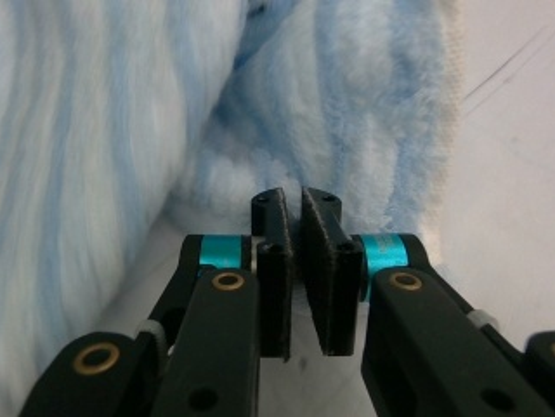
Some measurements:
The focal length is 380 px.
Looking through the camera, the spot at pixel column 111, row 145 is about 4 inches away.
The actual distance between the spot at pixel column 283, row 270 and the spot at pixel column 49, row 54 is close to 5 inches.
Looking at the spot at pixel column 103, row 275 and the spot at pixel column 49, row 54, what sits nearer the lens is the spot at pixel column 103, row 275.
